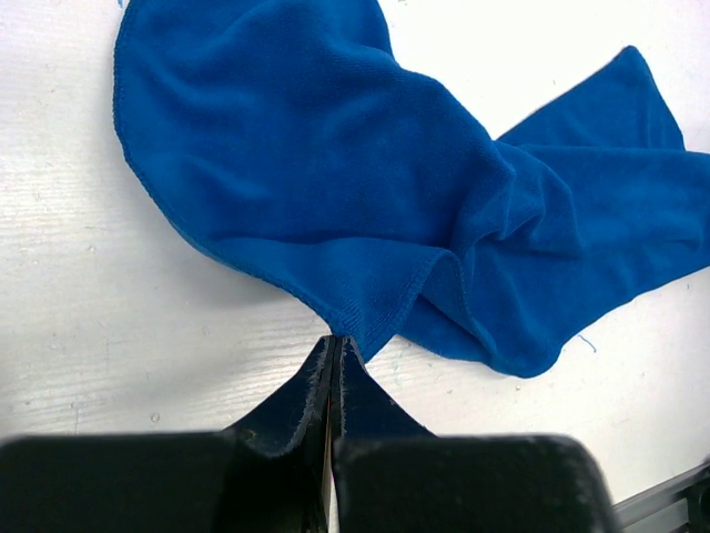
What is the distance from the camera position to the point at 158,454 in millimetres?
32

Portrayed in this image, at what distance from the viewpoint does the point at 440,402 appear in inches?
10.82

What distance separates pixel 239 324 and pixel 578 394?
0.257 meters

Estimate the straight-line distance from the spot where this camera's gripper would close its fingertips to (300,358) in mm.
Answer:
96

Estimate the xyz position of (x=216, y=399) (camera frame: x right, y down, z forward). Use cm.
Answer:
(-7.4, 6.6, 22.0)

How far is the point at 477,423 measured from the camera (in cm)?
28.6

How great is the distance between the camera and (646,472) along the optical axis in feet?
1.171

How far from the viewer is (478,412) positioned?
11.30 inches

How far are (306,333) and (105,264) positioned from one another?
0.104 meters

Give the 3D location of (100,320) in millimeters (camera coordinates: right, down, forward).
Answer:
(-122, 23, 199)

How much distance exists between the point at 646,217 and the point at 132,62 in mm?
357

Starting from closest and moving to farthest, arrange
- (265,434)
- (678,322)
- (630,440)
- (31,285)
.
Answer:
1. (265,434)
2. (31,285)
3. (630,440)
4. (678,322)

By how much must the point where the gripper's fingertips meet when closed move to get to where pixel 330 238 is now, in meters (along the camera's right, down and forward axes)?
(-0.009, -0.042, 0.089)

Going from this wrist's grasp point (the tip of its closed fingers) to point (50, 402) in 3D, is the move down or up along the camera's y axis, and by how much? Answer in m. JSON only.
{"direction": "down", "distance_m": 0.035}

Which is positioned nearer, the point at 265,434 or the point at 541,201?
the point at 265,434

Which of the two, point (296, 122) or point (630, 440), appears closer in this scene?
point (296, 122)

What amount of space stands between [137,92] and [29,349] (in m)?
0.126

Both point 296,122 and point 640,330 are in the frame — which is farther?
point 640,330

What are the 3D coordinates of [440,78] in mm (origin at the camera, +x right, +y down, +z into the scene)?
(51, -123, 277)

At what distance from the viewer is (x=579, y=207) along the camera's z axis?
12.12 inches

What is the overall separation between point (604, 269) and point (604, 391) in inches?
3.80

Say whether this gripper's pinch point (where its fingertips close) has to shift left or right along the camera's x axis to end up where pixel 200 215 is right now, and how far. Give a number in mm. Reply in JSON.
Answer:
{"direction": "left", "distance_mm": 72}

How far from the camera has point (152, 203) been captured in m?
0.209

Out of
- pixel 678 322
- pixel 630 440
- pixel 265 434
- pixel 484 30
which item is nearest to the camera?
pixel 265 434

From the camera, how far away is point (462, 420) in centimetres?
28.1

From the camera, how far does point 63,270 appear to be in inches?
7.63
